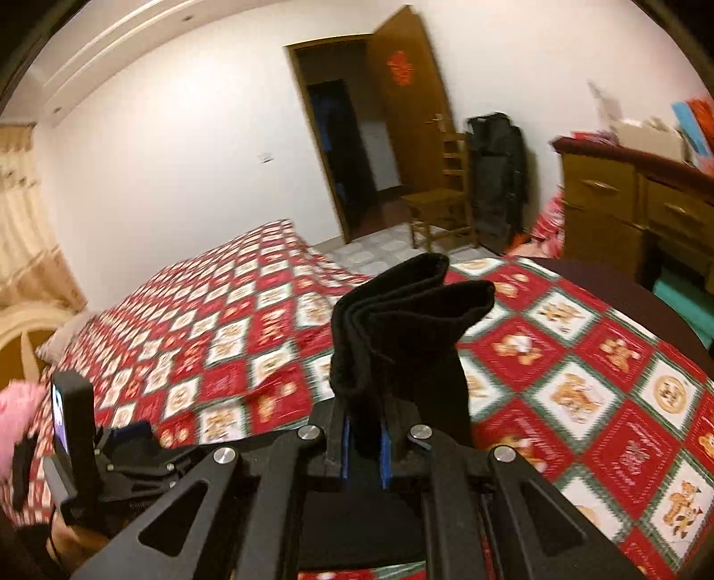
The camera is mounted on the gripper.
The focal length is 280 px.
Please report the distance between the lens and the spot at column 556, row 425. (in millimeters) Roughly 191 mm
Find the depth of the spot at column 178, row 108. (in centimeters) Roughly 149.4 cm
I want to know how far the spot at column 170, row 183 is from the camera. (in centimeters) Roughly 175.6 cm
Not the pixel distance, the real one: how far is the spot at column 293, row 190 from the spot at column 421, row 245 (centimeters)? Roughly 121.4 cm
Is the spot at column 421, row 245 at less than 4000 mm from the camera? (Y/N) Y
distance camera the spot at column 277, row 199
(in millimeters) Roughly 2207 mm
